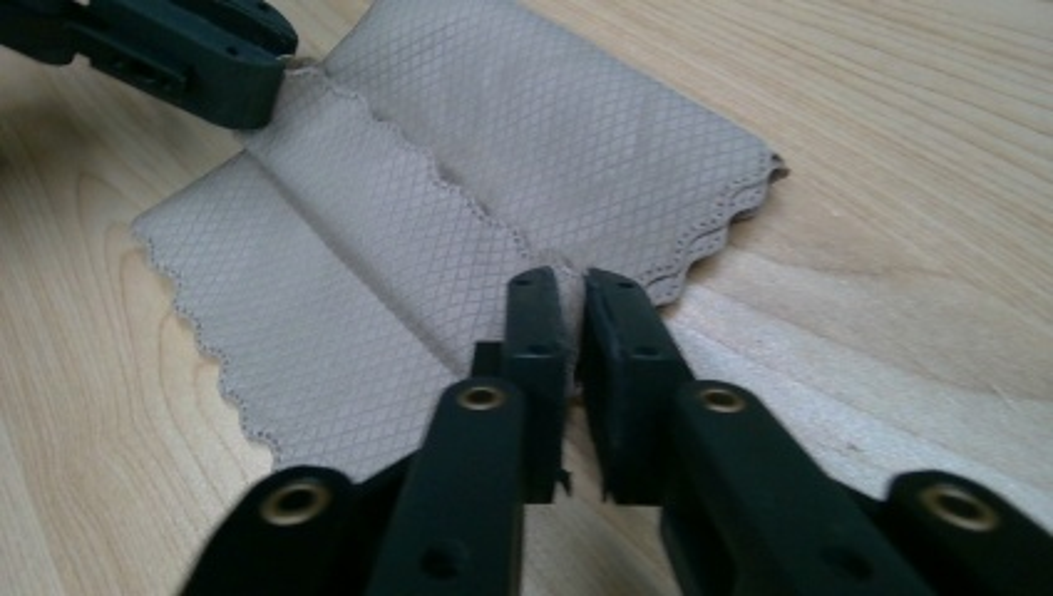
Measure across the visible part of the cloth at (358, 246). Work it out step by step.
Real size: about 12.4 cm
Edge pixels: (200, 338), (647, 80)
Apparent size = sqrt((647 - 200)^2 + (338 - 80)^2) = 516 px
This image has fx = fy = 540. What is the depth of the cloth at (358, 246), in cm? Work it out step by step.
Depth = focal length * real size / apparent size = 540 * 12.4 / 516 = 13.0 cm
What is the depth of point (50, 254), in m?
0.162
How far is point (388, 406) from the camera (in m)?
0.103
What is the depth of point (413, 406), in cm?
10.2
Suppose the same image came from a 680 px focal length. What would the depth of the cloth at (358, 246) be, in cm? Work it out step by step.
Depth = focal length * real size / apparent size = 680 * 12.4 / 516 = 16.3 cm
